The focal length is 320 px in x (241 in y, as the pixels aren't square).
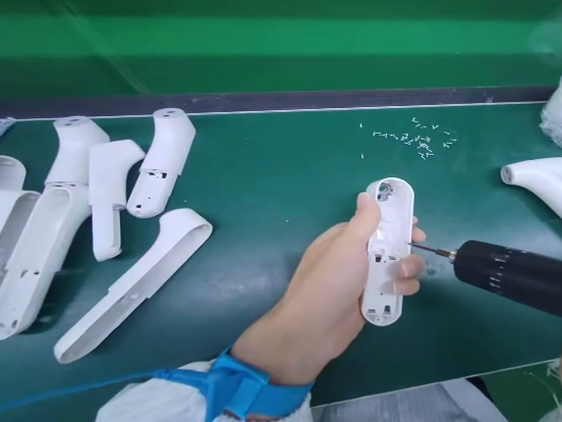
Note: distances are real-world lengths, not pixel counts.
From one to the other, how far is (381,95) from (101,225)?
335mm

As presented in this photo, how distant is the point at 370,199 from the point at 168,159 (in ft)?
0.703

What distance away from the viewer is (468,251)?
7.29 inches

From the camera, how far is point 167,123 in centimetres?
33.9

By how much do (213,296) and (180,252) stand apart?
0.185 feet

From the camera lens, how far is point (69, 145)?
1.139 ft

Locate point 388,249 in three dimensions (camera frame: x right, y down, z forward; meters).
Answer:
(0.087, 0.041, 0.257)

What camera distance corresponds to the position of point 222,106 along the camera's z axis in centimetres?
37.8

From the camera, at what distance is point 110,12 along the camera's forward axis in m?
0.585

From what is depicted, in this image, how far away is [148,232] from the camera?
34.1 cm

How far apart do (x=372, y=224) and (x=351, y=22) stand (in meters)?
0.895

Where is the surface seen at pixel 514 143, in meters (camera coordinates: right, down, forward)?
(0.285, -0.101, 0.326)

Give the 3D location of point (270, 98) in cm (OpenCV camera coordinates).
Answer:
(-1.4, -17.7, 36.9)

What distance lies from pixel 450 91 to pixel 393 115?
0.102 meters

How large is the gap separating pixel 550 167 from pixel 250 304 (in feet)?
1.125

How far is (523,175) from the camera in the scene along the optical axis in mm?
285

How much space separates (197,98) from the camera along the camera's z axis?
0.374 m

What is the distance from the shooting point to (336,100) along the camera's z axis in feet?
1.187
